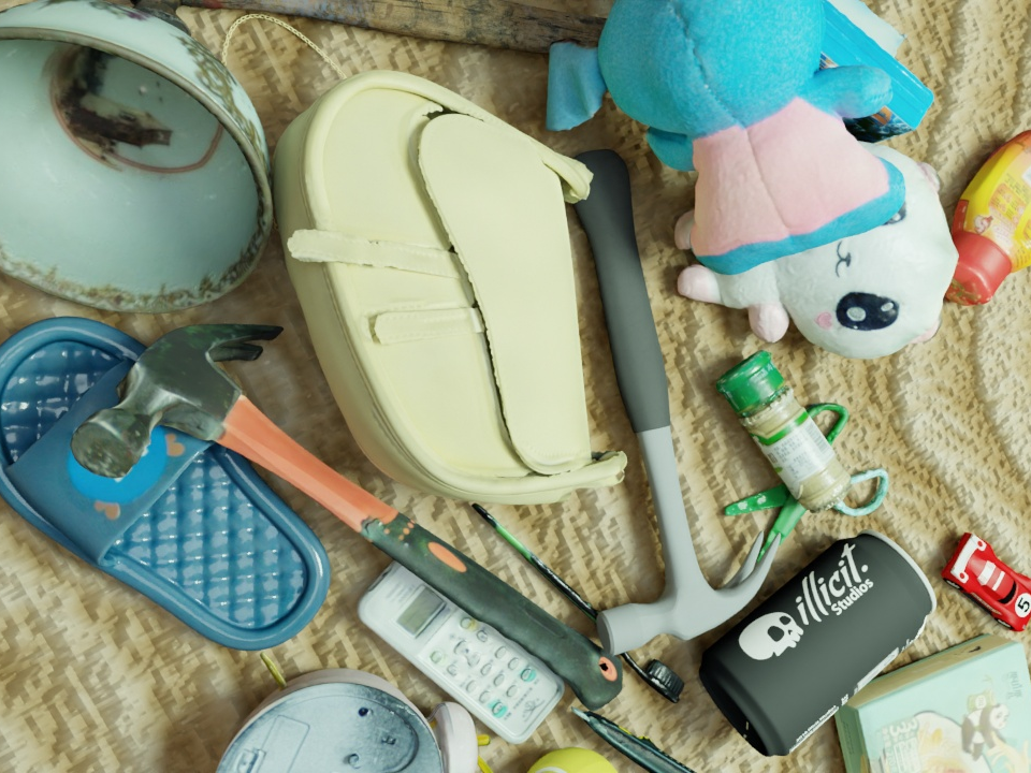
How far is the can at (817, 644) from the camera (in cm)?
63.7
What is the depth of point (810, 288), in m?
0.59
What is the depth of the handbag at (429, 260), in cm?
53.3
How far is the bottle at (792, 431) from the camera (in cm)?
64.6
